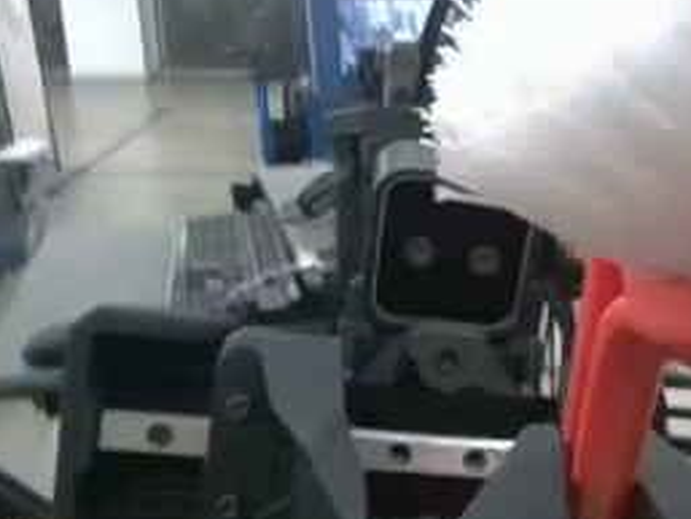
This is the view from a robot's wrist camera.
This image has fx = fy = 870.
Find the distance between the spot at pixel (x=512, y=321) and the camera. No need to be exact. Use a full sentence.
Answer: The distance from the camera to the spot at pixel (x=512, y=321) is 27 cm.
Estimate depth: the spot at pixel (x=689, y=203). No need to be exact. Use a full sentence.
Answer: Along the camera's viewing axis, the spot at pixel (x=689, y=203) is 6 cm out.
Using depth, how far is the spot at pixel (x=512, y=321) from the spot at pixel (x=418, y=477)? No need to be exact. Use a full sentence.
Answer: The actual distance between the spot at pixel (x=512, y=321) and the spot at pixel (x=418, y=477) is close to 6 cm.
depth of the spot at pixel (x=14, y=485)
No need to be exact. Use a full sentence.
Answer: From where the picture was taken, the spot at pixel (x=14, y=485) is about 56 cm away.
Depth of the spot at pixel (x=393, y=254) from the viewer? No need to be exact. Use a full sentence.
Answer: The spot at pixel (x=393, y=254) lies at roughly 27 cm from the camera.
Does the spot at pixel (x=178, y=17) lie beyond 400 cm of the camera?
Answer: yes
